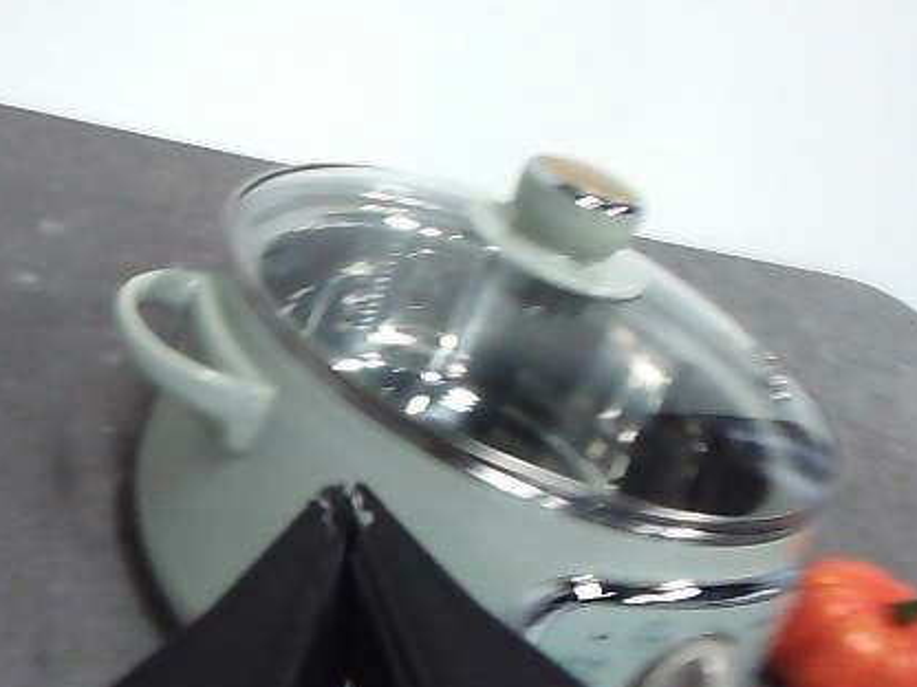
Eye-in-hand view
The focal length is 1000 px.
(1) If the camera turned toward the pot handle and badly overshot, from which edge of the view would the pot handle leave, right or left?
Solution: right
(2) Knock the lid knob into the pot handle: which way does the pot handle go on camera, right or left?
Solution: left
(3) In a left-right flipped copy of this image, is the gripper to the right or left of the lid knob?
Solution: right
